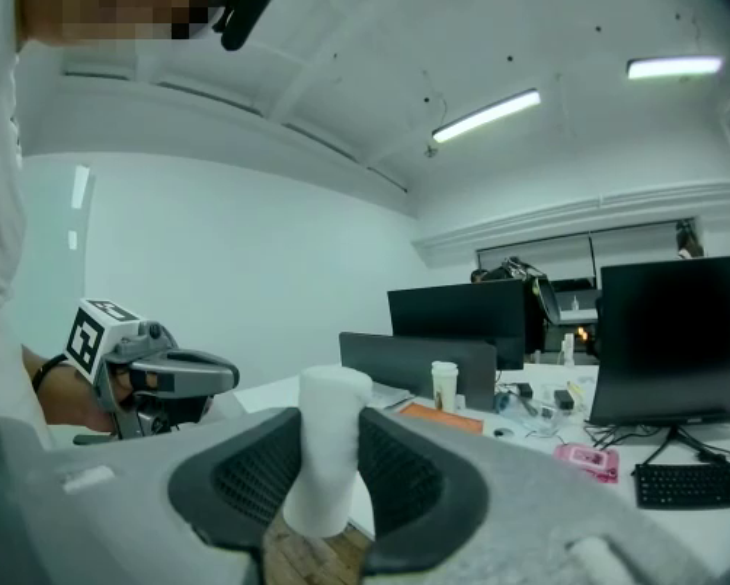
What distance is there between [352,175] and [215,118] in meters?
1.91

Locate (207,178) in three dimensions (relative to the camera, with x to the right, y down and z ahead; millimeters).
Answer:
(-1348, -1024, 1496)

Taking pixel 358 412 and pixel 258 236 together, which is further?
pixel 258 236

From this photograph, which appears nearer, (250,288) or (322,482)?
(322,482)

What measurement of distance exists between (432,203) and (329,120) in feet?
7.22

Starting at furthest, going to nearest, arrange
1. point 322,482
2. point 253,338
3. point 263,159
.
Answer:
point 263,159 → point 253,338 → point 322,482

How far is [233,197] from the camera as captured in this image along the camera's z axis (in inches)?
65.42

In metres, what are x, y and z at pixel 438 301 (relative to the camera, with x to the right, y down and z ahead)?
(0.339, 0.043, 1.002)

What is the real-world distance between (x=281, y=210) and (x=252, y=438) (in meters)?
2.28

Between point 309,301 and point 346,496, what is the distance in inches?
81.36

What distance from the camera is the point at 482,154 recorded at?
10.039 feet

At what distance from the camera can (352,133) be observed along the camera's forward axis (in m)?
2.77

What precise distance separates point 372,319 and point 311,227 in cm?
131.9

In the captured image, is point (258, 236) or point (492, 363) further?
point (258, 236)

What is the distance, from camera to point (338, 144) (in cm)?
284.5

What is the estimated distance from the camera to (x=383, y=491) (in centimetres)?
7.6

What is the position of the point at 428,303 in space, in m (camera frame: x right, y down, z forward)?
(0.301, 0.051, 1.036)

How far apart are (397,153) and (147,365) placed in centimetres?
394.3

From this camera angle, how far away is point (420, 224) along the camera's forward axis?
154.32 inches

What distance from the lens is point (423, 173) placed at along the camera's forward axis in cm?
381.0

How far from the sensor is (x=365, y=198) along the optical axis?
10.018ft

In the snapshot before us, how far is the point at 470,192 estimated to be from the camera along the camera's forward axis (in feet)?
10.71

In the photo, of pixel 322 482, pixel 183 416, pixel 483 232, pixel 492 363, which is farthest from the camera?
pixel 483 232
